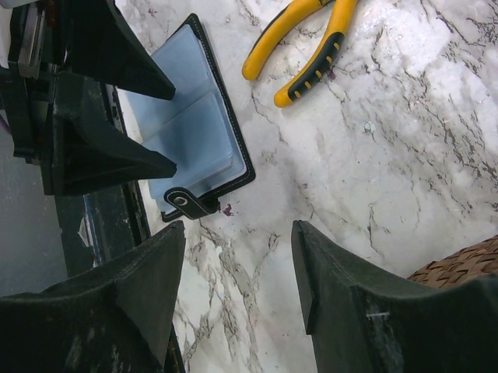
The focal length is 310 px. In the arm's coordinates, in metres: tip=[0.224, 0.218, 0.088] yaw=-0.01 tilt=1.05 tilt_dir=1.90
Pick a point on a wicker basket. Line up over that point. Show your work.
Wicker basket: at (476, 260)
Where the gripper would land: (298, 224)
Gap right in the image ≈ 0.097 m
Gap up in the image ≈ -0.013 m
Image right, in the arm's axes = (cos(yaw), sin(yaw)) = (cos(-0.01), sin(-0.01)) = (1.000, -0.010)
Image up, in the arm's axes = (-sin(yaw), cos(yaw)) = (0.010, 1.000)
Move = gap right * image right + gap up * image up = 0.097 * (1.000, -0.010) + (-0.013) * (0.010, 1.000) = (0.097, -0.014) m
New position = tip + move = (0.224, 0.218) + (0.097, -0.014) = (0.321, 0.204) m
Distance to move = sqrt(0.097^2 + (-0.014)^2) = 0.098 m
Lined up to begin with (within 0.02 m)? 0.098 >= 0.02, so no
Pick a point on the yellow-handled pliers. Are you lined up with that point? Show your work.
Yellow-handled pliers: at (339, 15)
Where the gripper would land: (298, 224)
Gap right in the image ≈ 0.040 m
Gap up in the image ≈ 0.133 m
Image right, in the arm's axes = (cos(yaw), sin(yaw)) = (cos(-0.01), sin(-0.01)) = (1.000, -0.010)
Image up, in the arm's axes = (-sin(yaw), cos(yaw)) = (0.010, 1.000)
Move = gap right * image right + gap up * image up = 0.040 * (1.000, -0.010) + 0.133 * (0.010, 1.000) = (0.041, 0.133) m
New position = tip + move = (0.224, 0.218) + (0.041, 0.133) = (0.265, 0.351) m
Distance to move = sqrt(0.041^2 + 0.133^2) = 0.139 m
Lined up (within 0.02 m)? 0.139 >= 0.02, so no
